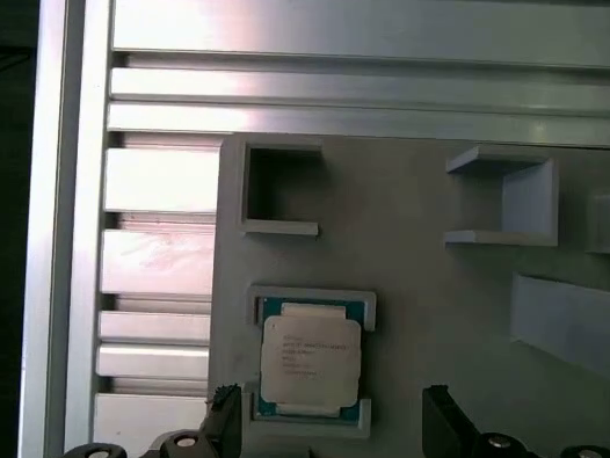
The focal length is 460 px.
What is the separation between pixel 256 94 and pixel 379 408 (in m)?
0.16

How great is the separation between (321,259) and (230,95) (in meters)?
0.09

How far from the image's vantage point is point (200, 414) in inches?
8.75

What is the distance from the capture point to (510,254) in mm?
218

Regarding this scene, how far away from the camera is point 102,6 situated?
22.4 cm

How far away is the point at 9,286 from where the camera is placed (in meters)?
1.05

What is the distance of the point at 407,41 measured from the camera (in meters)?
0.23

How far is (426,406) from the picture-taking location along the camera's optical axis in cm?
14.2

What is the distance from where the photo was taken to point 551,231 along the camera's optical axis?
0.581 feet

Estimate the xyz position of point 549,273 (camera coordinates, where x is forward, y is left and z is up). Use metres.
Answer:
(0.218, -0.116, -0.021)

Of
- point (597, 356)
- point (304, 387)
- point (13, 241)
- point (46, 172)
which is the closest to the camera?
point (597, 356)

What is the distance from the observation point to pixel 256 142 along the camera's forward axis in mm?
180

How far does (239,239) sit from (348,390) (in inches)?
3.29

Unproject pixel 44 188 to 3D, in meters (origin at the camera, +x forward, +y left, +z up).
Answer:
(0.223, 0.127, 0.020)

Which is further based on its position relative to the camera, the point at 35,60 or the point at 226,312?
the point at 35,60

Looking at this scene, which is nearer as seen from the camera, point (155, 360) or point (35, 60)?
point (155, 360)

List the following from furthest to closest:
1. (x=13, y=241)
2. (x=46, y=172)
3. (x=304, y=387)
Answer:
(x=13, y=241) > (x=46, y=172) > (x=304, y=387)

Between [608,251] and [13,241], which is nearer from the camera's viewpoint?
[608,251]

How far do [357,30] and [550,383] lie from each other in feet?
0.63

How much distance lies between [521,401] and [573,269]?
0.07 m

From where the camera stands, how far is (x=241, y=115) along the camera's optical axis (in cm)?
22.5

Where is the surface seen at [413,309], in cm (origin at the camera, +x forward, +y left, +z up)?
(21.7, -5.1, -3.7)
